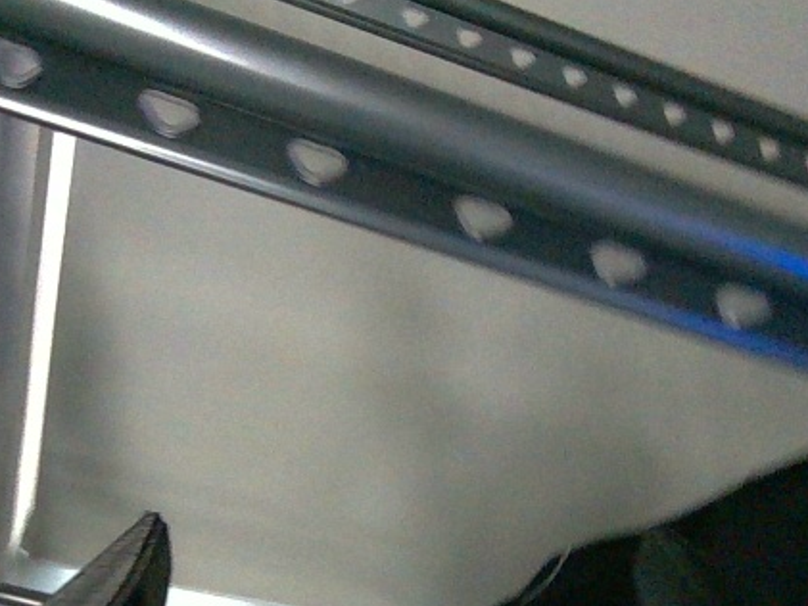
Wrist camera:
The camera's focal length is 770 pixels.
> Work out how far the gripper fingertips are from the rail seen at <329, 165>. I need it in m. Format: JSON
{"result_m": 0.202}
